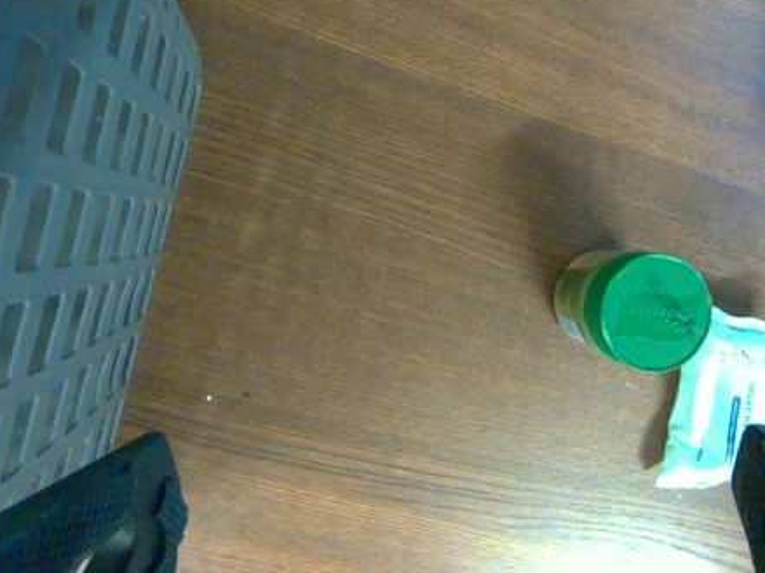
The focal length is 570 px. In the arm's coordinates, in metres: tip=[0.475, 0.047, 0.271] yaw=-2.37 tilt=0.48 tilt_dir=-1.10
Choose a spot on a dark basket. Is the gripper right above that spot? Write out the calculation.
Dark basket: at (21, 208)
Where the gripper would land: (393, 313)
Offset right in the picture ≈ -0.115 m
Offset up in the picture ≈ 0.049 m
Picture right, in the arm's axes = (cos(yaw), sin(yaw)) = (cos(-2.37), sin(-2.37)) = (-0.717, -0.697)
Picture up, in the arm's axes = (-sin(yaw), cos(yaw)) = (0.697, -0.717)
Move = offset right * picture right + offset up * picture up = -0.115 * (-0.717, -0.697) + 0.049 * (0.697, -0.717) = (0.117, 0.045) m
New position = tip + move = (0.475, 0.047) + (0.117, 0.045) = (0.592, 0.092) m
Distance to move = sqrt(0.117^2 + 0.045^2) = 0.125 m
Lined up (within 0.02 m)? 0.125 >= 0.02, so no
